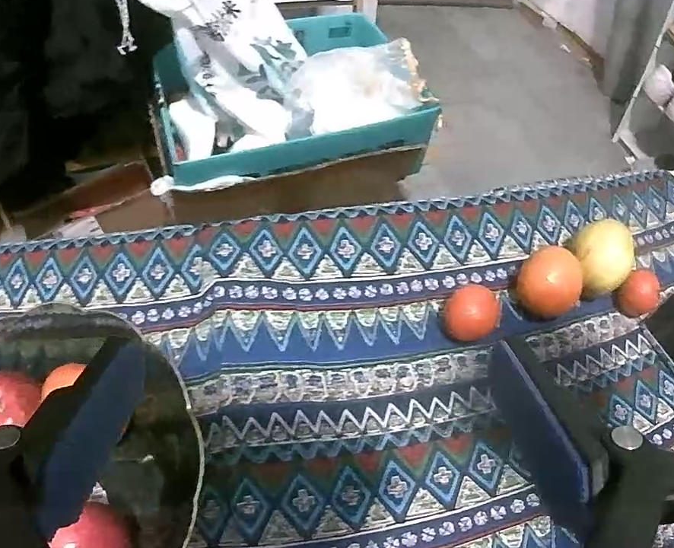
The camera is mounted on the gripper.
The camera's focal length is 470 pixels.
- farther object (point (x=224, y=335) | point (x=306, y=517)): point (x=224, y=335)
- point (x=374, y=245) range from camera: 42 cm
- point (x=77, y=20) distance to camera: 47 cm
